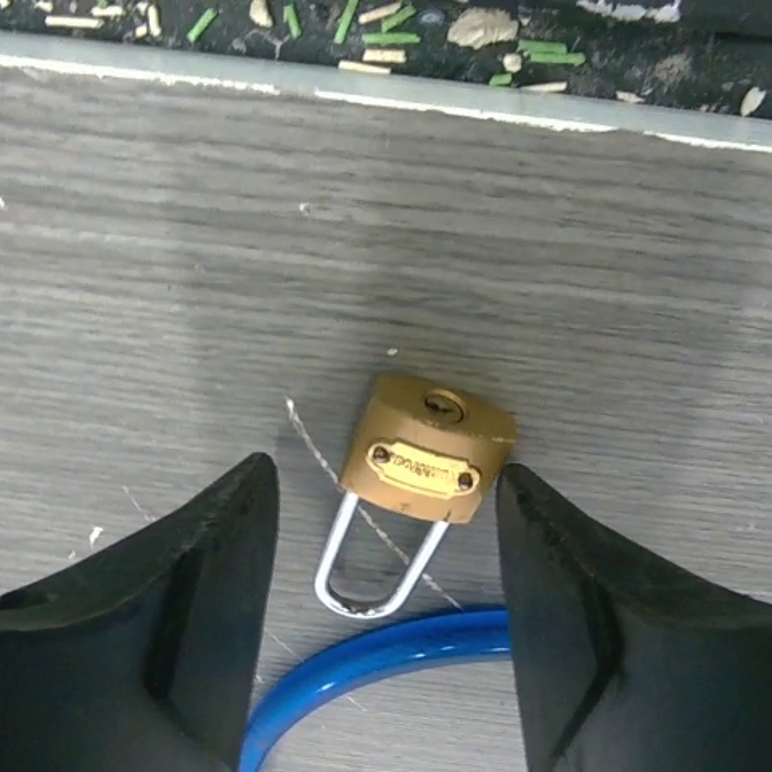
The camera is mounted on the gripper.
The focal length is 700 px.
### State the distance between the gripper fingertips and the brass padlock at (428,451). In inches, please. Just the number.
0.7

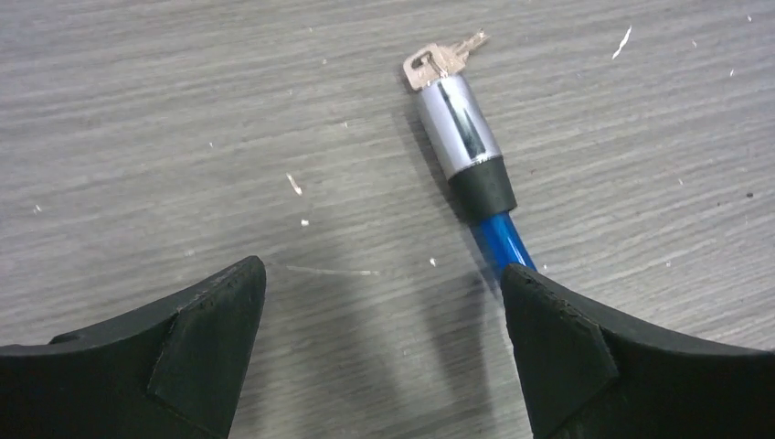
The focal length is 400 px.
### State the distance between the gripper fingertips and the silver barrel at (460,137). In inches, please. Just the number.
2.4

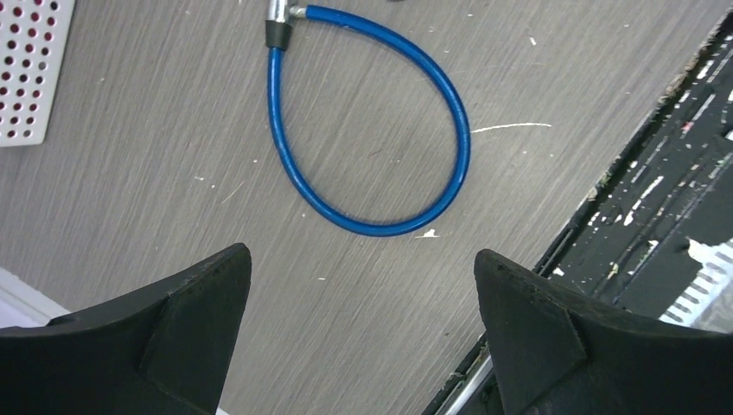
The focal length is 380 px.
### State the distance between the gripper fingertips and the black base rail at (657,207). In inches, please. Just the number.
12.2

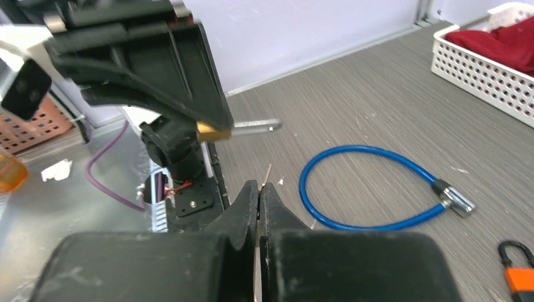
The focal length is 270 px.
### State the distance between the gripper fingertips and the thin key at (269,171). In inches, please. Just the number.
14.3

